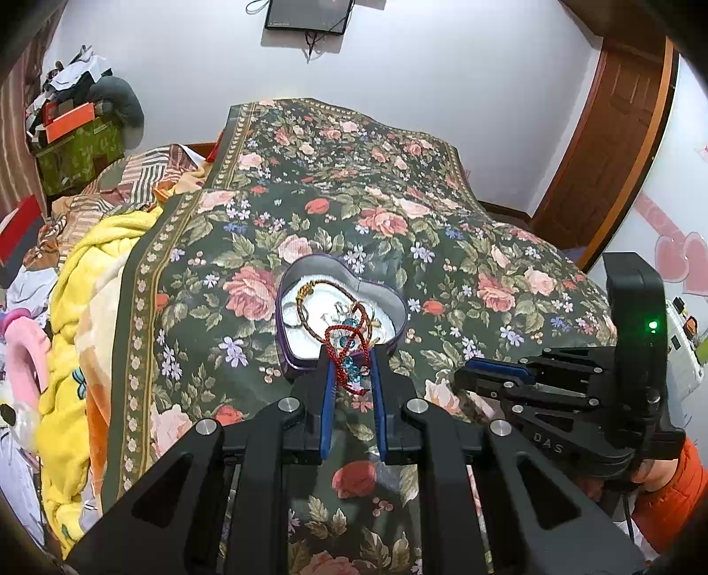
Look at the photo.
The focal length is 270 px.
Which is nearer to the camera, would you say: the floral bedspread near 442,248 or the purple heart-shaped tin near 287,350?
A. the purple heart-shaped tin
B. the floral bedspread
A. the purple heart-shaped tin
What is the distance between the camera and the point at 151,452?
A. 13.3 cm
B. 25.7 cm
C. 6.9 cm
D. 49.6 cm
A. 13.3 cm
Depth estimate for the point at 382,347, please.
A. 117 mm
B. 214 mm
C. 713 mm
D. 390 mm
A. 117 mm
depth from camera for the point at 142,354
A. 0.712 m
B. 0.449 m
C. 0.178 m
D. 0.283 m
C. 0.178 m
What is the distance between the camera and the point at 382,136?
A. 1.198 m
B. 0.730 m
B. 0.730 m
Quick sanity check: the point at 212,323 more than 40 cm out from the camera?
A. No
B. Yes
A. No
